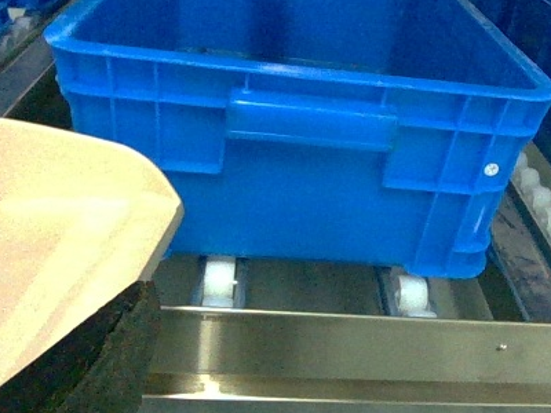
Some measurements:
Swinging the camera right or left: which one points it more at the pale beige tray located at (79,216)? Left
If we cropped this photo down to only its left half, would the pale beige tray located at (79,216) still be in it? Yes
